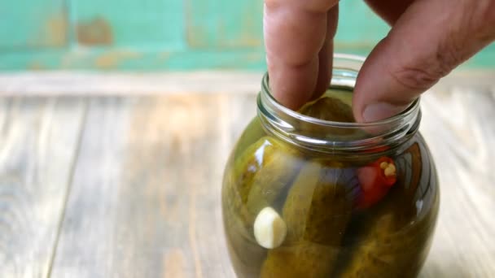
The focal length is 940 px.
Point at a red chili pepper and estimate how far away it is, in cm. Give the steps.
Pixel: (375, 180)
Edges: (360, 207), (389, 158)
Apparent size = sqrt((389 - 360)**2 + (207 - 158)**2) = 57 px
Actual size ~ 2.7 cm
Distance = focal length * actual size / apparent size = 940 * 2.7 / 57 = 44.5 cm
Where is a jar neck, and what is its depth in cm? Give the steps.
Pixel: (335, 130)
Edges: (259, 115), (415, 132)
Apparent size = sqrt((415 - 259)**2 + (132 - 115)**2) = 157 px
Actual size ~ 7.5 cm
Distance = focal length * actual size / apparent size = 940 * 7.5 / 157 = 44.9 cm
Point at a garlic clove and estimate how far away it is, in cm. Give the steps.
Pixel: (269, 228)
Edges: (266, 207), (273, 248)
Apparent size = sqrt((273 - 266)**2 + (248 - 207)**2) = 42 px
Actual size ~ 2.0 cm
Distance = focal length * actual size / apparent size = 940 * 2.0 / 42 = 44.8 cm
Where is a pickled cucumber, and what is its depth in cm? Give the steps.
Pixel: (329, 110)
Edges: (303, 106), (352, 113)
Apparent size = sqrt((352 - 303)**2 + (113 - 106)**2) = 49 px
Actual size ~ 2.5 cm
Distance = focal length * actual size / apparent size = 940 * 2.5 / 49 = 48.0 cm
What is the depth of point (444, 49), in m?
0.413
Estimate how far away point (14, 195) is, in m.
0.595
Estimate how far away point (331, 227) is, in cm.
43.9
